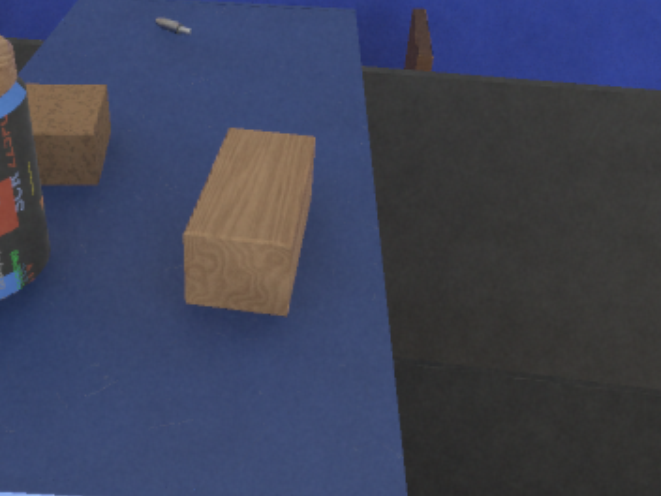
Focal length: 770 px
<question>What depth would a depth sensor at the camera report for the point at (609, 265)? In mm, please. A rough figure will do. Digits only.</question>
<answer>1288</answer>
<question>which is nearer, the block at pixel (250, 222) or the point at (40, 87)</question>
<answer>block at pixel (250, 222)</answer>
<question>whats closer to the camera the point at (624, 348) or the point at (269, 111)</question>
<answer>point at (269, 111)</answer>
<question>Is the point at (631, 175) less than 500 mm from the camera? Return a boolean.</question>
<answer>False</answer>
<question>Tell me if the point at (293, 87) is nearer to the camera than 300 mm. Return a boolean.</question>
<answer>False</answer>
<question>how far between the block at pixel (250, 222) and the point at (269, 111)
In mm, please. A rough figure will do. Digits only.</question>
<answer>197</answer>
<question>Depth estimate for the point at (74, 215), please. In mm, please. A rough figure will do. Digits only.</question>
<answer>405</answer>
